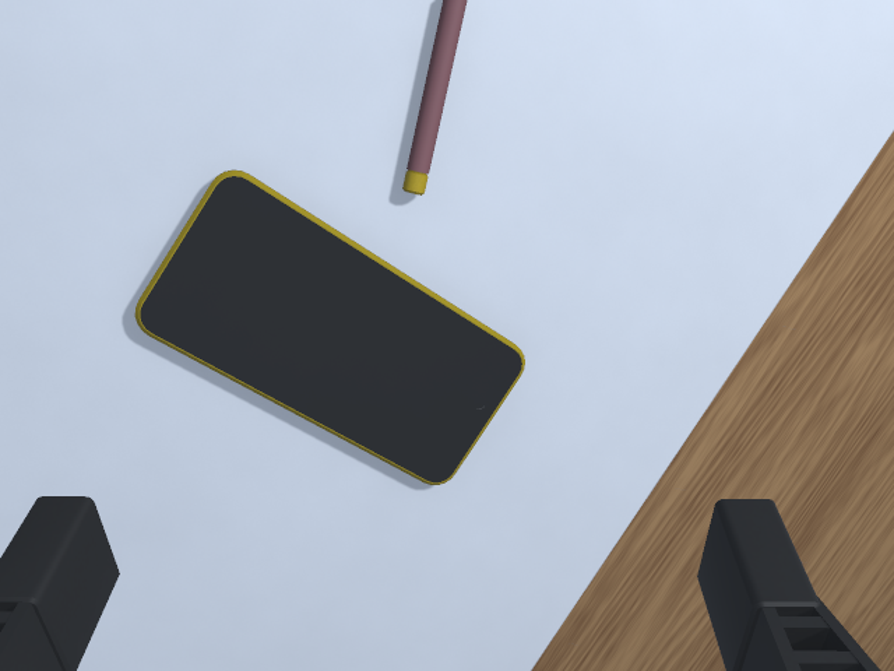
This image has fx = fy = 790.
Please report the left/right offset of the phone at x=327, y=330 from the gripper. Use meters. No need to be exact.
Laterally, the phone at x=327, y=330 lies away from the gripper tips by 0.04 m left.
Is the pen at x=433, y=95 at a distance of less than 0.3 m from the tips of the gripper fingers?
Yes.
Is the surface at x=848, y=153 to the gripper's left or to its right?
In the photo, the surface at x=848, y=153 is found to the right of the gripper.
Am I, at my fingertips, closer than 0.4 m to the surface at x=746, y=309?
Yes.
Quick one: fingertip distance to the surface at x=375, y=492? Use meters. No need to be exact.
The distance separating the surface at x=375, y=492 from the fingertips is 0.22 m.
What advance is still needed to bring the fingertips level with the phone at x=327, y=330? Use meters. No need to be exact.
The gripper's remaining advance to be level with the phone at x=327, y=330 is 0.17 m.
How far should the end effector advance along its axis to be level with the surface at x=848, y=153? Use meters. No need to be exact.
Depth-wise, along the approach, the surface at x=848, y=153 lies in front of the fingers by 0.26 m.
